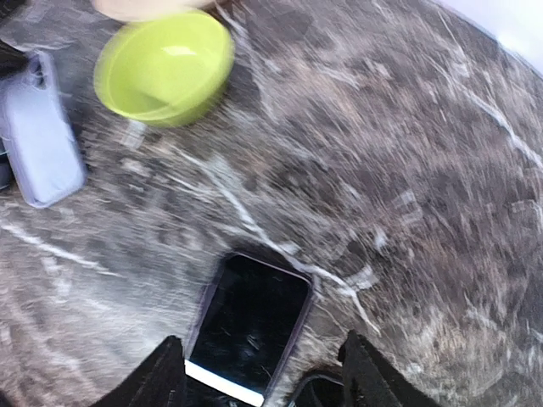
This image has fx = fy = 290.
- Is point x=432, y=110 in excess of 41 centimetres from the lens?
- No.
- How far into the scene is point x=139, y=124, counting from the camera?
- 25.1 centimetres.
- How far is point x=72, y=338 from me, looking through this camera?
- 21.5 centimetres.
